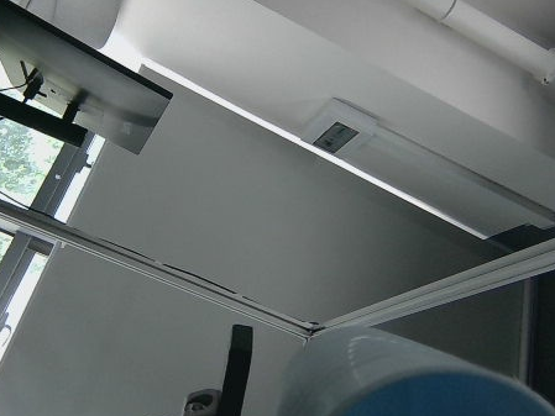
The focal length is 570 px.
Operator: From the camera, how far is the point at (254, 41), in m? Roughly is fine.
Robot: 2.38 metres
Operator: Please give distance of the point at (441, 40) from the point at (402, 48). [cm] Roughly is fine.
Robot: 22 centimetres
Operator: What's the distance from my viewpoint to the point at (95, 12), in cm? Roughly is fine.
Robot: 229 centimetres
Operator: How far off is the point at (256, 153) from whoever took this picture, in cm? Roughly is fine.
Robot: 280 centimetres
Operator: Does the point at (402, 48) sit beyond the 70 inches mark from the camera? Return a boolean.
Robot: True
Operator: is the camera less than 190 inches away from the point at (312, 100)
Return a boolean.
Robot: True
